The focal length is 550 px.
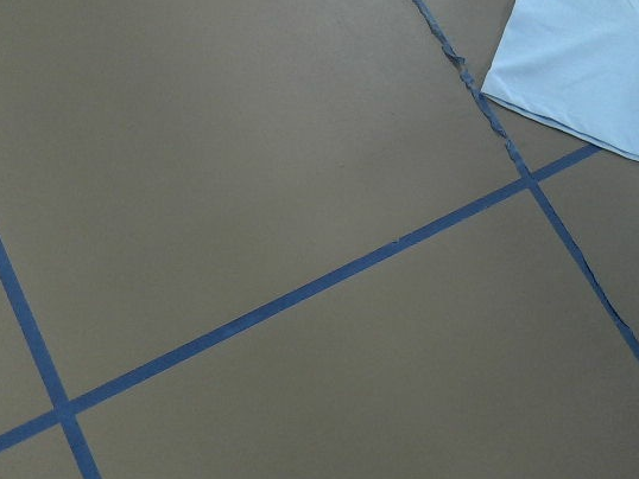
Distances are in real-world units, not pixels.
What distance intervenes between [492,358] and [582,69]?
0.292 metres

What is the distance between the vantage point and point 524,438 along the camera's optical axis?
0.408m

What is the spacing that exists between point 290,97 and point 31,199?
0.214 m

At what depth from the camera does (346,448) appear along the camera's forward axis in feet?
1.282

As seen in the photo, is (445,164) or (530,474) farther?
(445,164)

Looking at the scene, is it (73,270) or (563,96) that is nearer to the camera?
(73,270)

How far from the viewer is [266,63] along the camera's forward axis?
1.545 feet

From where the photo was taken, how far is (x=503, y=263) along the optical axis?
0.447 m

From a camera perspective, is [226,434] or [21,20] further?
[21,20]

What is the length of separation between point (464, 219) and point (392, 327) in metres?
0.111

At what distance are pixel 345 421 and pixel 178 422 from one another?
0.381 feet

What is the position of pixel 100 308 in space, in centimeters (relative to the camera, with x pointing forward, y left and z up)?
(39.6, 15.5, -4.9)

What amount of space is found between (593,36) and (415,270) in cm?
30.5

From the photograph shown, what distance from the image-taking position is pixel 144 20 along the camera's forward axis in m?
0.467

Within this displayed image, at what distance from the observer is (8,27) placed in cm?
44.9

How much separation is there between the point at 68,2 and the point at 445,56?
1.063 ft

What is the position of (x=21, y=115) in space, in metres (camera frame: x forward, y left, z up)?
(0.430, 0.227, 0.095)

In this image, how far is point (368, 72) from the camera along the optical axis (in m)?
0.482

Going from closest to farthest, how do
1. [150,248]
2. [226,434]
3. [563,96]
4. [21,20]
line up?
[226,434]
[150,248]
[21,20]
[563,96]

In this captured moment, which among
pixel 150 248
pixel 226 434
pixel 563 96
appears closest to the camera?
pixel 226 434

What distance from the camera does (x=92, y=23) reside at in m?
0.460

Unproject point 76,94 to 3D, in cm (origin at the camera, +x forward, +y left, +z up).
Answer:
(44.0, 19.0, 11.4)

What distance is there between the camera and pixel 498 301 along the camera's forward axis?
0.437 m
